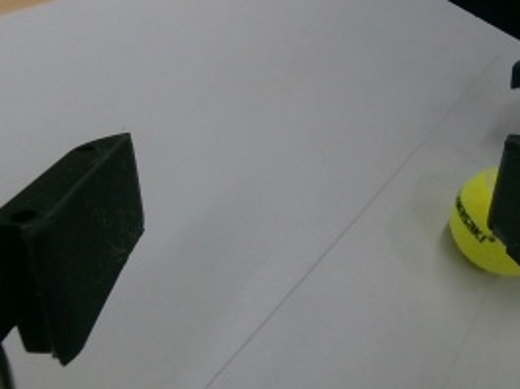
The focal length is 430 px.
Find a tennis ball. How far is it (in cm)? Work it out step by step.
Position in the image: (479, 247)
Edges: (469, 179), (490, 270)
Apparent span = √((490 − 469)² + (270 − 179)²) = 93 px
True span ≈ 5.5 cm
Distance from the camera = focal length × true span / apparent span = 430 × 5.5 / 93 = 25.4 cm
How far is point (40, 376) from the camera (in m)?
0.183
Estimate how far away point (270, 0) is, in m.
0.420
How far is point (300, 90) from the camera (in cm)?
34.4
